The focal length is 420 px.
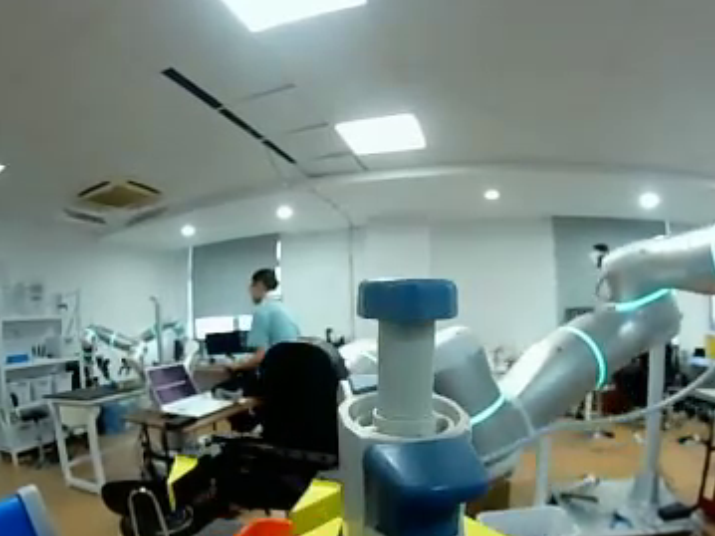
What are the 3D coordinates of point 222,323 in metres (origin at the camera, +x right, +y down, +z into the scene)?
(-2.035, 0.769, 6.094)

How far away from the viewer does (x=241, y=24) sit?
5.958 feet

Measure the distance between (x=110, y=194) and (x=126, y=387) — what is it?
2007mm

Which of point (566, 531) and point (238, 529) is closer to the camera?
point (238, 529)

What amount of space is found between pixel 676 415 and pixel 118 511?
527.2 centimetres

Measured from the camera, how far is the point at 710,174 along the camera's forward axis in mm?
3057

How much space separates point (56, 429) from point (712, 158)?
6.01m

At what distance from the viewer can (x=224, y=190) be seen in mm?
4303

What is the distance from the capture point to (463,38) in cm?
199.2

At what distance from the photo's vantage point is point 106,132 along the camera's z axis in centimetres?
258.0

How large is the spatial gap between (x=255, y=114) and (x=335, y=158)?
1062 millimetres

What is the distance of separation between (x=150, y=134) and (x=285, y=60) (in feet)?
4.18

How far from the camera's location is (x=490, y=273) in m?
5.18

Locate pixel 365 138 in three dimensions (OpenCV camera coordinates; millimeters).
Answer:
(46, -1021, 3211)

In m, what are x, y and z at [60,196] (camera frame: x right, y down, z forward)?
(-2.989, -0.909, 3.500)

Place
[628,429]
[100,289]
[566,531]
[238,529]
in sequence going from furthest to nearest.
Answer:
[100,289] → [628,429] → [566,531] → [238,529]

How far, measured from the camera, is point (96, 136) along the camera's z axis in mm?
2595

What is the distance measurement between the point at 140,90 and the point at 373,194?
278.3 cm

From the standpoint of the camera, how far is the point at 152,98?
232.8cm

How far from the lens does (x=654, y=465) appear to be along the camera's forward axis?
67.75 inches

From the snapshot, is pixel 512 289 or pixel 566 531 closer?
pixel 566 531

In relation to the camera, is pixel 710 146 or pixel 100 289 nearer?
pixel 710 146

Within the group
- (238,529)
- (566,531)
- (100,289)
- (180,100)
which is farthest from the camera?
(100,289)
